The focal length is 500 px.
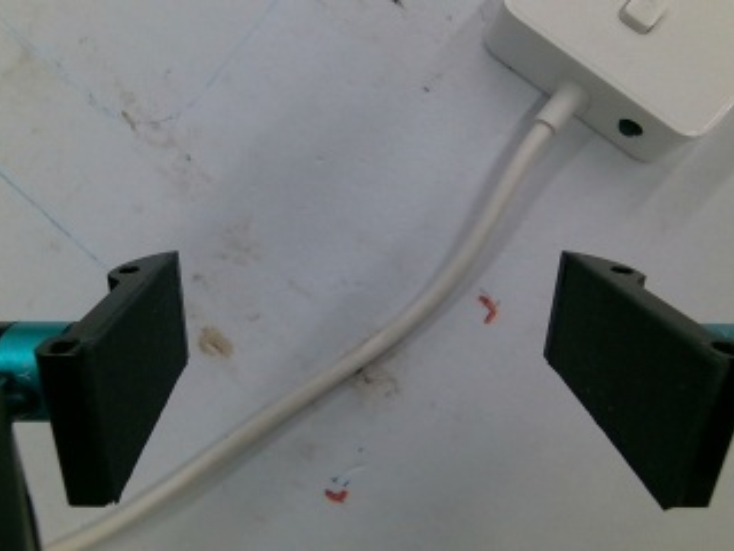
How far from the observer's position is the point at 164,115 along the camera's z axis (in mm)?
212

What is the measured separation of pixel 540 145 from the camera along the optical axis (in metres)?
0.19

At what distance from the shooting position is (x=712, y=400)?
7.1cm

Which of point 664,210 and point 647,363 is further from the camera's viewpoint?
point 664,210

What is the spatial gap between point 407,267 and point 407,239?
1.1cm

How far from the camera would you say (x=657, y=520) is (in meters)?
0.20

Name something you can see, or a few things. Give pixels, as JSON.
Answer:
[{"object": "cord", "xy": [434, 285]}]

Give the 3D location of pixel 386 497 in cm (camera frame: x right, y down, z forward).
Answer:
(0.7, 8.9, 20.1)

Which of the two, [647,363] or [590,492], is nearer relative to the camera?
[647,363]

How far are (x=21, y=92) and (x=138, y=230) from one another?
8.7 centimetres

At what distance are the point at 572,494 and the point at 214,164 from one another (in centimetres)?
19.7

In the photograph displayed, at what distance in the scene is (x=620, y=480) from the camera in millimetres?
200

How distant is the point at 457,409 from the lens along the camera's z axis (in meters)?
0.20

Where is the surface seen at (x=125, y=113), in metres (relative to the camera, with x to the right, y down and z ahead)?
(-0.108, -0.072, 0.212)

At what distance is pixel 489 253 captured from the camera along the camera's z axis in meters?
0.21

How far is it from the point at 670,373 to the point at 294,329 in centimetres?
14.8

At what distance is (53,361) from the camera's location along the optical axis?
0.213 ft
